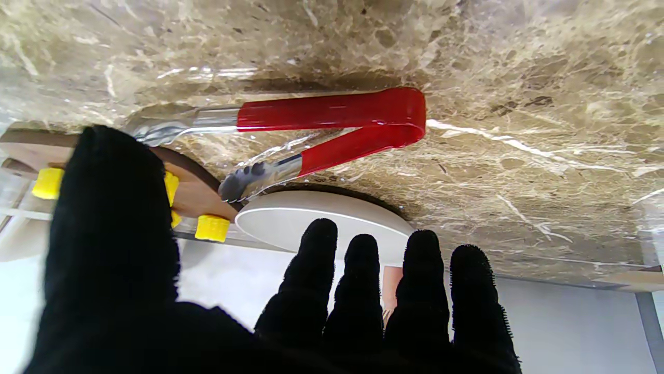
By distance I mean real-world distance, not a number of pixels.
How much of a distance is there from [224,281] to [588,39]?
30.11 inches

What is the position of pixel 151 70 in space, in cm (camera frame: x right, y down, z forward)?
(-12.1, -7.9, 18.4)

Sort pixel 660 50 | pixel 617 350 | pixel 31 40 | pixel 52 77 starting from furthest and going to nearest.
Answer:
pixel 617 350 > pixel 52 77 > pixel 31 40 > pixel 660 50

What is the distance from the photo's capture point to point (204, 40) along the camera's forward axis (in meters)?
0.16

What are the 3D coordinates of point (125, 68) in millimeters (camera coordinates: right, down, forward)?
(-139, -81, 185)

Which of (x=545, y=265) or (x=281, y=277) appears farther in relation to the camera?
(x=281, y=277)

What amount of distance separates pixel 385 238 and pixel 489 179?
17.8 cm

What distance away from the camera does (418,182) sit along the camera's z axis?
27.0cm

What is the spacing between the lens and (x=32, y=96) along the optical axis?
231 millimetres

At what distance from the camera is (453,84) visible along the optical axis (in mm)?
160

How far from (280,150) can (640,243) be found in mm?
423

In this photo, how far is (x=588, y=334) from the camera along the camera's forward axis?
56.2 centimetres

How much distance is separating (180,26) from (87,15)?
5.3cm

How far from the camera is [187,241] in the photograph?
762 mm

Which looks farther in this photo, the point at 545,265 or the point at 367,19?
the point at 545,265

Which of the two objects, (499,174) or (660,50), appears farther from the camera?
(499,174)

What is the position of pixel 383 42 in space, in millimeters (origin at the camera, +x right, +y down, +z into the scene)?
(24, -75, 142)

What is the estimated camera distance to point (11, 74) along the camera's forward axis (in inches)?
8.18

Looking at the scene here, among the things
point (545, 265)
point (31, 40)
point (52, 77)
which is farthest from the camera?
point (545, 265)

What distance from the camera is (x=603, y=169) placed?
0.21 metres

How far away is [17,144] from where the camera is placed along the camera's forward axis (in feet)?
0.97

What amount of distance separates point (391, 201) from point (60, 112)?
0.33 meters

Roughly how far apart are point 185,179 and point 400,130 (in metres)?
0.26
